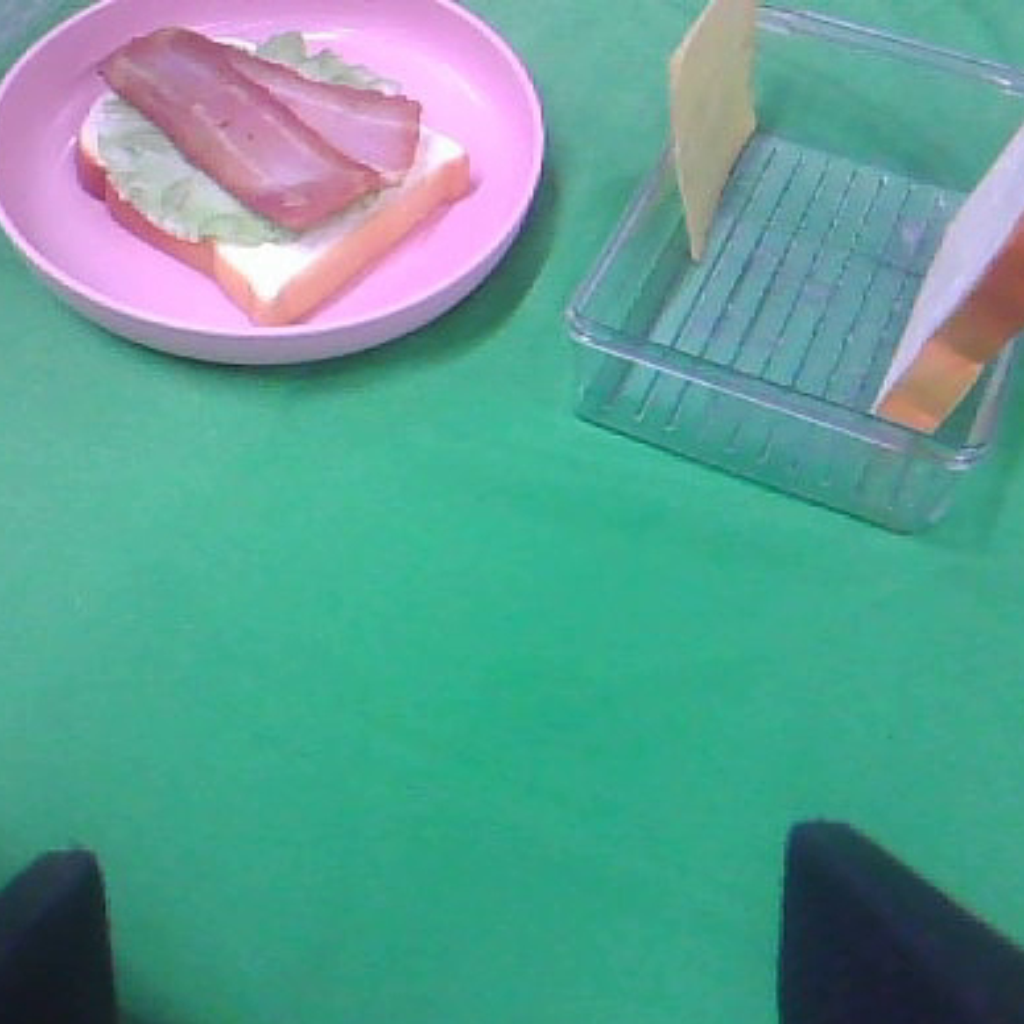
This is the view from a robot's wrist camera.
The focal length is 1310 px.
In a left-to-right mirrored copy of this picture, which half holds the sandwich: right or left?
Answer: right
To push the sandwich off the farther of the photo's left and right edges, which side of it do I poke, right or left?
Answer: left
